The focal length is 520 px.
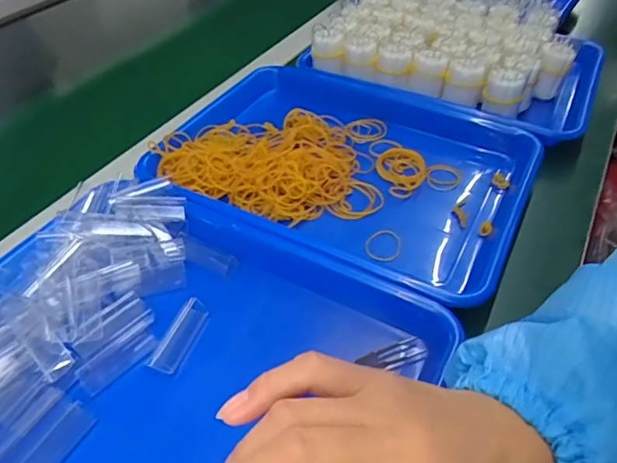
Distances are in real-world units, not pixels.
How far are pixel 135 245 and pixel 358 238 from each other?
0.181 metres

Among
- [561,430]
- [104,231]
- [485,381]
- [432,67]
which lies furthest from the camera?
[432,67]

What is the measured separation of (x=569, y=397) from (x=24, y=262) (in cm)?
36.1

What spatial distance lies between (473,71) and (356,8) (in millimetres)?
177

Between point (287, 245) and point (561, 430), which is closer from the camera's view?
point (561, 430)

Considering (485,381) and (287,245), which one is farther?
(287,245)

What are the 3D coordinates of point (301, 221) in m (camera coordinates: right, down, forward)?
(-0.006, -0.009, 0.455)

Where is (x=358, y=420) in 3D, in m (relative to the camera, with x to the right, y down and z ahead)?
(0.019, 0.072, 0.198)

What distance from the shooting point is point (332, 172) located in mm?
484

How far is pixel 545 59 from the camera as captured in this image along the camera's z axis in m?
0.576

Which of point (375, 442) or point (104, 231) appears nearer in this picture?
point (375, 442)

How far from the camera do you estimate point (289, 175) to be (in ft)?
1.517

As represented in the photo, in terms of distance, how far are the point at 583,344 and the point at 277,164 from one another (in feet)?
1.000

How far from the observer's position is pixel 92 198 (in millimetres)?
425

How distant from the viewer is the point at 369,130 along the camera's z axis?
1.829ft

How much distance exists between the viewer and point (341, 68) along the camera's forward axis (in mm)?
591

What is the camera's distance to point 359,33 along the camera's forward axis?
0.595 meters

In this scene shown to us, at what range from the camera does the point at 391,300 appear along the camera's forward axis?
378 mm

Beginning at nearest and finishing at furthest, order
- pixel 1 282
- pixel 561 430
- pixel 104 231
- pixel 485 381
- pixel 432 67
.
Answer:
pixel 561 430
pixel 485 381
pixel 1 282
pixel 104 231
pixel 432 67

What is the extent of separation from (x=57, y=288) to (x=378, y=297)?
0.756 ft

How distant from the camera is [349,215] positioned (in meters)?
0.461

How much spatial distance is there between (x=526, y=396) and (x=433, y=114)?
0.366 meters

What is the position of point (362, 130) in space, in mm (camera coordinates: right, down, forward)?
(57, -107, 554)
